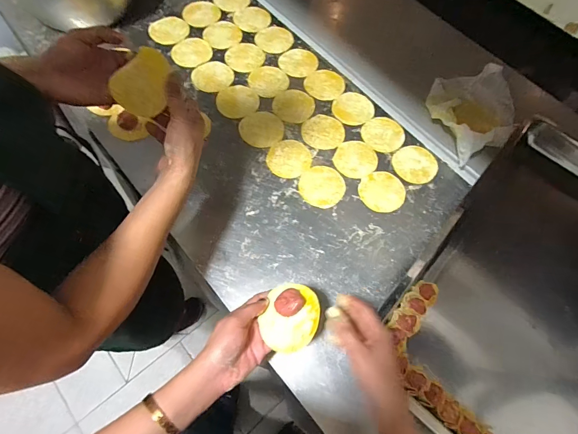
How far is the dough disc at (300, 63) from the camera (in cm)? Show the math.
Edges: (277, 63), (318, 63)
Physical size ≈ 8.9 cm
Size in the image = 318 − 277 = 41 px
Focal length ≈ 340 px
Depth = focal length × physical size / size in the image = 340 × 8.9 / 41 = 73.8 cm
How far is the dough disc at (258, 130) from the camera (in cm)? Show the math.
Edges: (238, 129), (284, 129)
Physical size ≈ 8.9 cm
Size in the image = 284 − 238 = 46 px
Depth = focal length × physical size / size in the image = 340 × 8.9 / 46 = 65.8 cm
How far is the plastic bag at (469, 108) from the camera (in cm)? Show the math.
Edges: (436, 78), (474, 153)
Physical size ≈ 16.8 cm
Size in the image = √((474 − 436)² + (153 − 78)²) = 84 px
Depth = focal length × physical size / size in the image = 340 × 16.8 / 84 = 68.0 cm
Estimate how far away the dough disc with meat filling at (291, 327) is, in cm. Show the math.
Edges: (289, 282), (289, 354)
Physical size ≈ 9.0 cm
Size in the image = 354 − 282 = 72 px
Depth = focal length × physical size / size in the image = 340 × 9.0 / 72 = 42.5 cm
